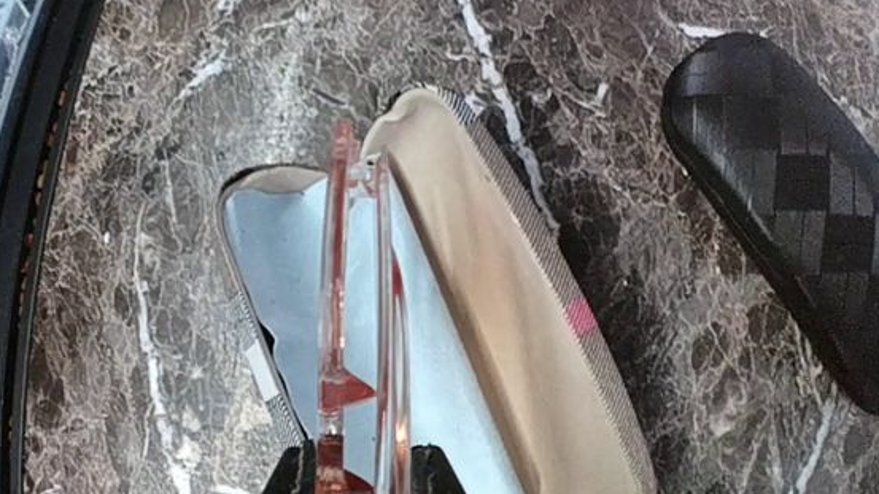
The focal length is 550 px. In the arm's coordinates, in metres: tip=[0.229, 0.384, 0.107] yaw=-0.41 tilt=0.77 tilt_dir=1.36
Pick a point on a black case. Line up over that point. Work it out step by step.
Black case: at (778, 159)
Spot straight below the gripper: (411, 422)
Gap right in the picture ~ 0.129 m
Gap up in the picture ~ 0.076 m
Picture right, in the arm's axes = (cos(yaw), sin(yaw)) = (cos(-0.41), sin(-0.41)) = (0.917, -0.399)
Picture up, in the arm's axes = (-sin(yaw), cos(yaw)) = (0.399, 0.917)
Move = gap right * picture right + gap up * picture up = 0.129 * (0.917, -0.399) + 0.076 * (0.399, 0.917) = (0.149, 0.018) m
Goal = tip + move = (0.229, 0.384) + (0.149, 0.018) = (0.378, 0.402) m
Distance to move = sqrt(0.149**2 + 0.018**2) = 0.150 m
Already lined up (within 0.02 m)? 0.150 >= 0.02, so no
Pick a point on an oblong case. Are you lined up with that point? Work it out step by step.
Oblong case: at (552, 386)
Spot straight below the gripper: (411, 422)
Gap right in the picture ~ 0.044 m
Gap up in the picture ~ 0.012 m
Picture right, in the arm's axes = (cos(yaw), sin(yaw)) = (cos(-0.41), sin(-0.41)) = (0.917, -0.399)
Picture up, in the arm's axes = (-sin(yaw), cos(yaw)) = (0.399, 0.917)
Move = gap right * picture right + gap up * picture up = 0.044 * (0.917, -0.399) + 0.012 * (0.399, 0.917) = (0.045, -0.007) m
Goal = tip + move = (0.229, 0.384) + (0.045, -0.007) = (0.274, 0.377) m
Distance to move = sqrt(0.045**2 + (-0.007)**2) = 0.046 m
Lined up (within 0.02 m)? 0.046 >= 0.02, so no
